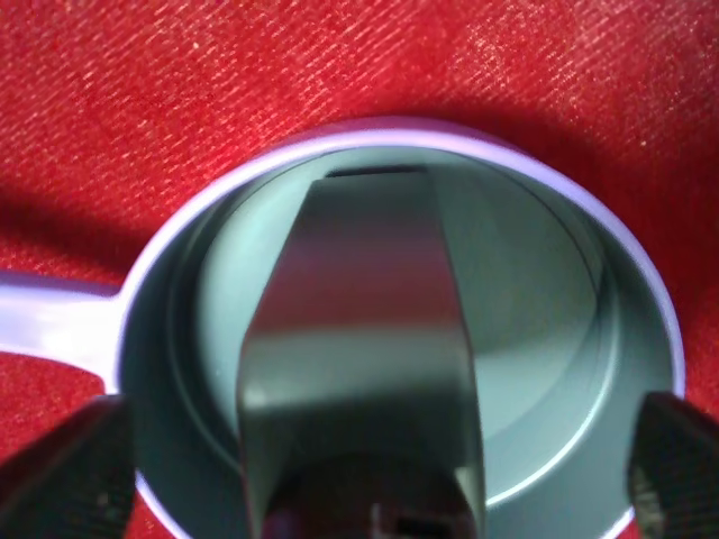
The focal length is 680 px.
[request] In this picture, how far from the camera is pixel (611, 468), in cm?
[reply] 19.5 centimeters
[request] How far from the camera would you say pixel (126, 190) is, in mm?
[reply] 196 millimeters
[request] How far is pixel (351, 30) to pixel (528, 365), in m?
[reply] 0.111 meters
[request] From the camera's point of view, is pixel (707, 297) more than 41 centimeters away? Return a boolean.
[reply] false
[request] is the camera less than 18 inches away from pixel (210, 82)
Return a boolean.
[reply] true
